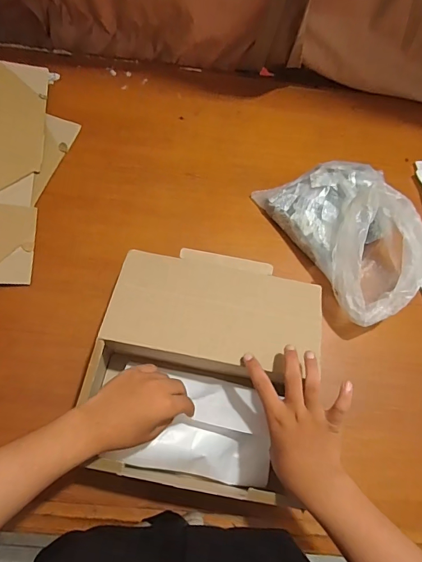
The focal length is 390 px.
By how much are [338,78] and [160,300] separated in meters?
0.562

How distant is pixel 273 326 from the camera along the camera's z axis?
0.508m

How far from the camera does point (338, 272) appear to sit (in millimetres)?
555

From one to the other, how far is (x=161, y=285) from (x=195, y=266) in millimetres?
54

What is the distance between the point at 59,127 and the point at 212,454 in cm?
57.7

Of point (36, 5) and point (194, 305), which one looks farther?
point (36, 5)

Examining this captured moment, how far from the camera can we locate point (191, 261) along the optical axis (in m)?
0.519

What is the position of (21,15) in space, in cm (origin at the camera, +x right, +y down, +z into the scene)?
(-36.5, -50.9, 75.8)

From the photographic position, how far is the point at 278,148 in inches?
27.89

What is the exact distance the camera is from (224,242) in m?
0.632

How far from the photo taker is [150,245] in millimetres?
618

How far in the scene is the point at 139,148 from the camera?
67.4 cm

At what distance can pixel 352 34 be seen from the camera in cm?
67.7

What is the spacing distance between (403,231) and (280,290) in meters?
0.205

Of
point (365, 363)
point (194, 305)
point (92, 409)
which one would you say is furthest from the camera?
point (365, 363)

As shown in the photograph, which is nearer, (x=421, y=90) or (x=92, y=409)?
(x=92, y=409)

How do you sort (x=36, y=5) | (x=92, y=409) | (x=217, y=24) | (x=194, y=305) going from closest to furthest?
(x=92, y=409), (x=194, y=305), (x=217, y=24), (x=36, y=5)

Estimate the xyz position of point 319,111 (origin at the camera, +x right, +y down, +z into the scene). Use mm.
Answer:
(206, -322, 755)

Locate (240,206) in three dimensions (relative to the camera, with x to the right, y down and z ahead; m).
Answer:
(0.049, -0.124, 0.655)

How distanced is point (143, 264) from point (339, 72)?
1.771ft

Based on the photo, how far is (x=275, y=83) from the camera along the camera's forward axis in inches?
30.27

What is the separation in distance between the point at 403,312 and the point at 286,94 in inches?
18.13

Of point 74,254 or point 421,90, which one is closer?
point 74,254
